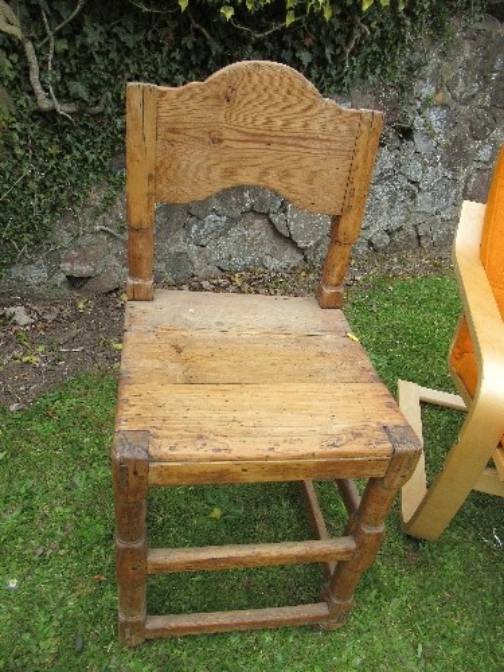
How broad is the pine chair at (250,348)?
About 0.39 metres

I'm curious how wide the turned wooden leg at (132,531) is.
About 0.04 metres

need width of the chair backrest at (247,152)
About 0.42 metres

